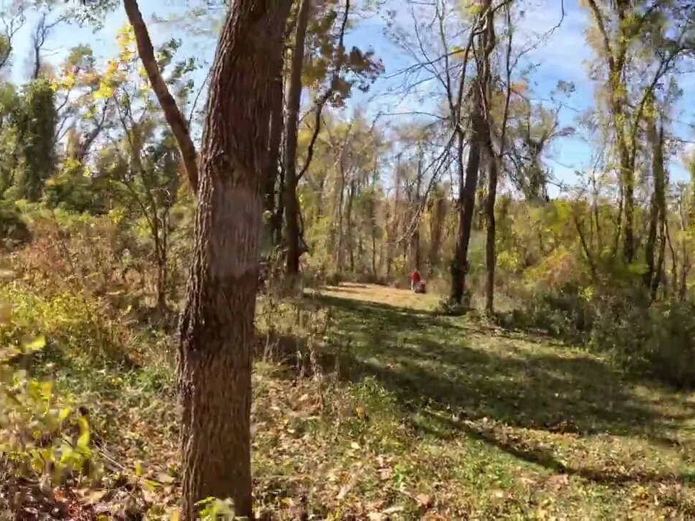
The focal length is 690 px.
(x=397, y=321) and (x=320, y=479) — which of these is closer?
(x=320, y=479)

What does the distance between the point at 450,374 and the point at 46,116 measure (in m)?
25.7

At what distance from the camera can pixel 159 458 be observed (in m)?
4.83

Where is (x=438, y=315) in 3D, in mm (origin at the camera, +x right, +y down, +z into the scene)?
(1986, 1209, 15077)

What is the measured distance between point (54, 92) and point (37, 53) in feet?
38.5

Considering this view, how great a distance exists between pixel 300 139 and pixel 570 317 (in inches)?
723

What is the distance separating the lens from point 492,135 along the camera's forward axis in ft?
22.9

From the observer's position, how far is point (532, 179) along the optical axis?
6.63 metres

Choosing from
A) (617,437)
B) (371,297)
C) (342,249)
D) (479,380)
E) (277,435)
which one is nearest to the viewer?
(277,435)

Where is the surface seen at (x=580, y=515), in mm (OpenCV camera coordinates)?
(1769, 1941, 5184)

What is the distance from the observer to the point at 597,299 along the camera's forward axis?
14.2 meters

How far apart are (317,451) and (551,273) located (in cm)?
1861

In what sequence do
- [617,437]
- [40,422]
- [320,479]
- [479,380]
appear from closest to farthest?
[40,422]
[320,479]
[617,437]
[479,380]

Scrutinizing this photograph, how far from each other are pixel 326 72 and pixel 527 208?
19.6 feet

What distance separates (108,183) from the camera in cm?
1119

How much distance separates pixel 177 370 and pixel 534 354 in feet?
28.6

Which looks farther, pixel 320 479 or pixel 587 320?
pixel 587 320

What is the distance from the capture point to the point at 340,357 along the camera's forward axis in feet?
29.1

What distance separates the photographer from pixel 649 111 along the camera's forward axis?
665 inches

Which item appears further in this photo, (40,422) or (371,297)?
(371,297)

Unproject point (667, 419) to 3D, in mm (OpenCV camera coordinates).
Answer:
(3828, 1901, 8088)

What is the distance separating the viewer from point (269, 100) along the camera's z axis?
3.40 meters

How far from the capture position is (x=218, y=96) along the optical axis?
131 inches
